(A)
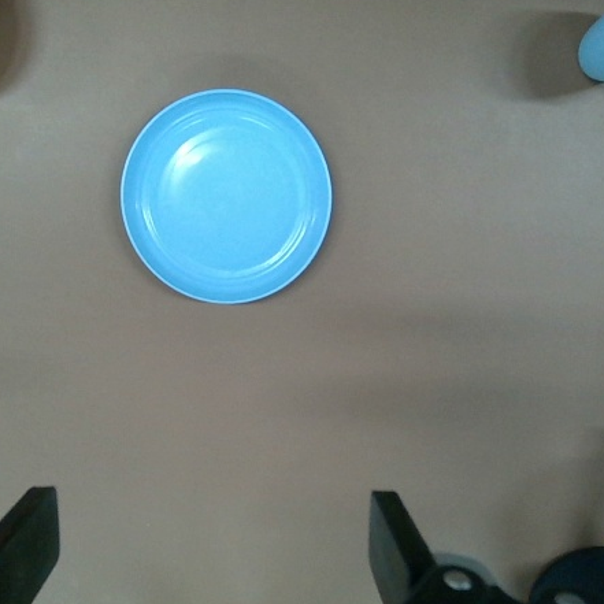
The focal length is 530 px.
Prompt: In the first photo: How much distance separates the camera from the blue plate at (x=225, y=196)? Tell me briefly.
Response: It's roughly 51.2 cm from the lens.

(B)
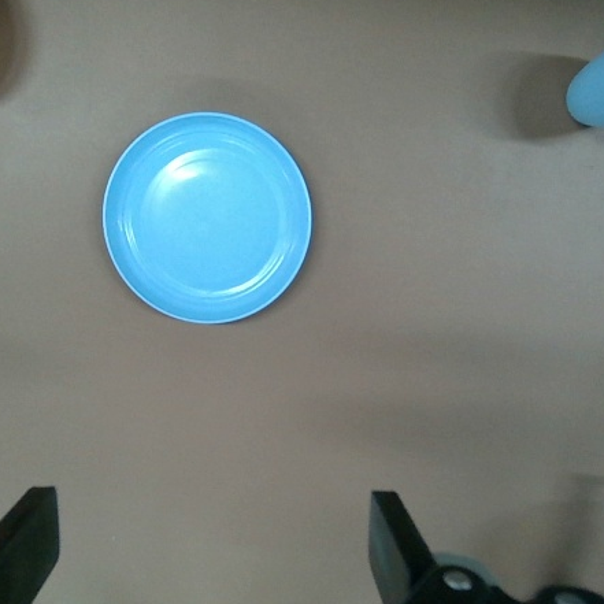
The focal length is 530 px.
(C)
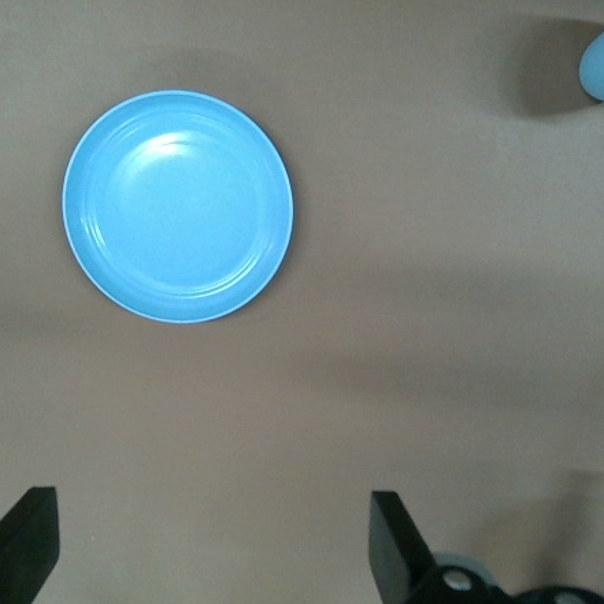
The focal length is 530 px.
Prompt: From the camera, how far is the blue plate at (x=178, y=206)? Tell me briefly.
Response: 46.8 cm, roughly.

